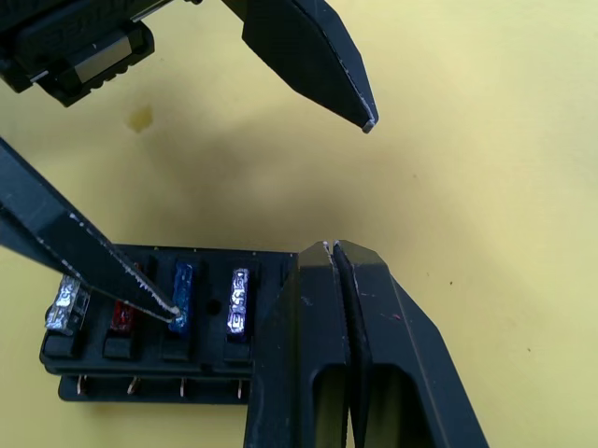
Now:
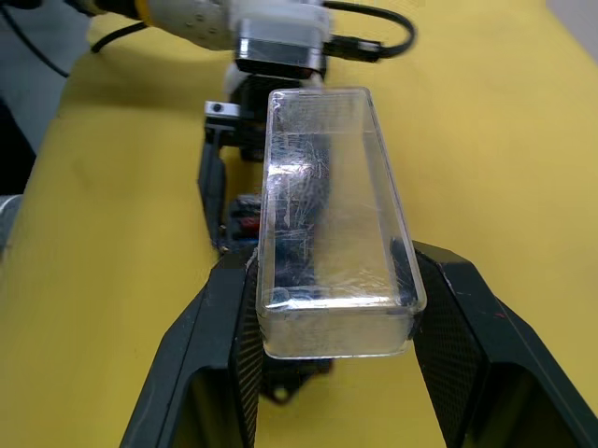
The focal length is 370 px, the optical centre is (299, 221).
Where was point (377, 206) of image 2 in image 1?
moved
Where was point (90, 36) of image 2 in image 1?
out of view
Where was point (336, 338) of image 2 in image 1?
moved
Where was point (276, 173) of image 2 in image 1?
moved
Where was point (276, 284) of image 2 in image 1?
moved
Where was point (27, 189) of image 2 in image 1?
out of view
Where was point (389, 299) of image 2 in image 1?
moved
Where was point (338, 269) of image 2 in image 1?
moved
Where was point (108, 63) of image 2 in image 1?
out of view
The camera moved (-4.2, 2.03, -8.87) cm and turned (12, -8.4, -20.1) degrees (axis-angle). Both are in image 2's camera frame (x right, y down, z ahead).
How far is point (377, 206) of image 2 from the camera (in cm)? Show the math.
Same point in image 1: it moved, so can't triangulate
Depth by eye ≈ 9.3 cm
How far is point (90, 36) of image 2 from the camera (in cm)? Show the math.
Same point in image 1: out of view, so can't triangulate
Depth by eye ≈ 31.7 cm
